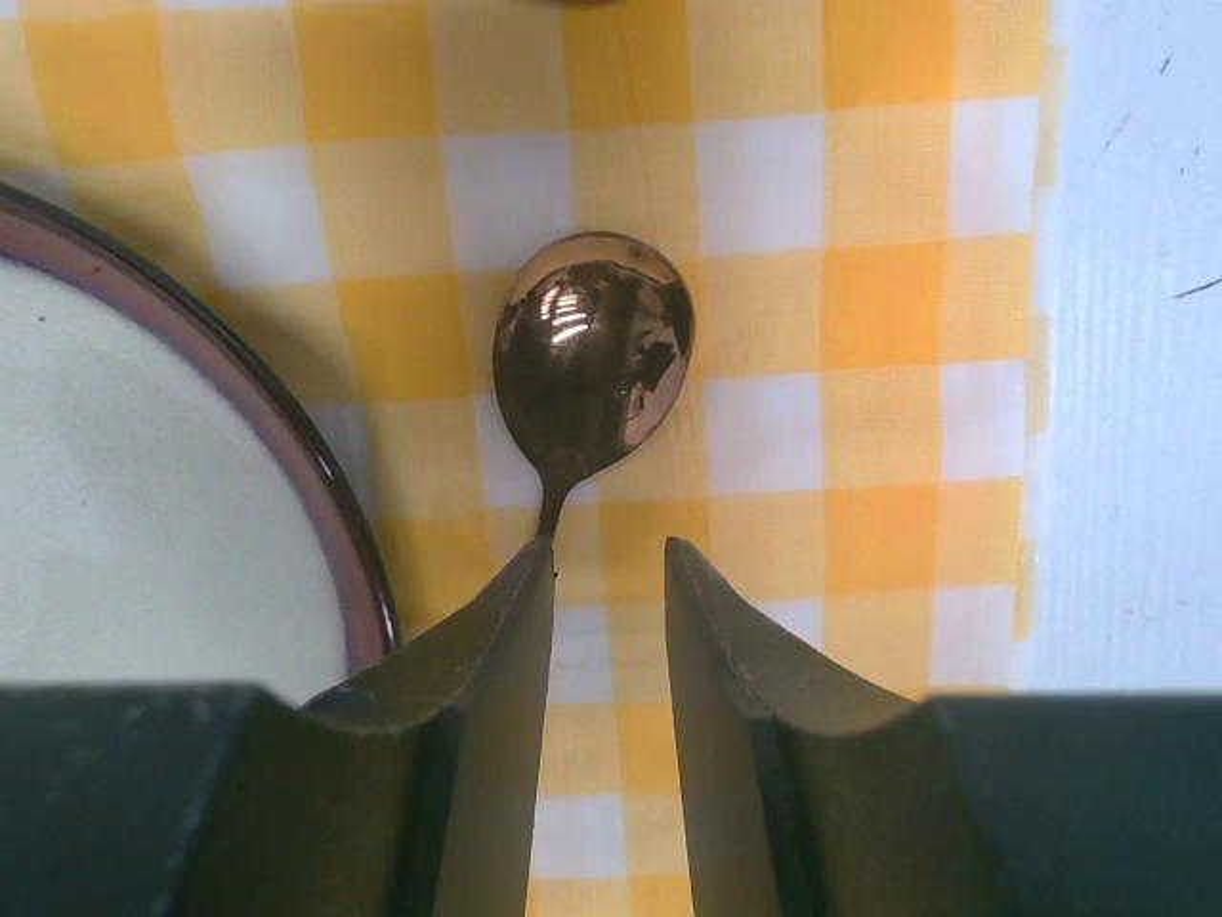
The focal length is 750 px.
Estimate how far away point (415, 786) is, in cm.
5.0
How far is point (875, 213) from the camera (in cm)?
15.0
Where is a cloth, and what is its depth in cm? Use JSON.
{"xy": [346, 170], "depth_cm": 14.6}
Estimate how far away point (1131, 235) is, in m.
0.153
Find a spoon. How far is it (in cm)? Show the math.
Pixel: (596, 325)
Endpoints: (510, 430), (670, 264)
Apparent size = √((670 - 510)² + (430 - 264)²) = 231 px
Real size ≈ 4.6 cm
Distance = focal length · real size / apparent size = 750 · 4.6 / 231 = 14.9 cm
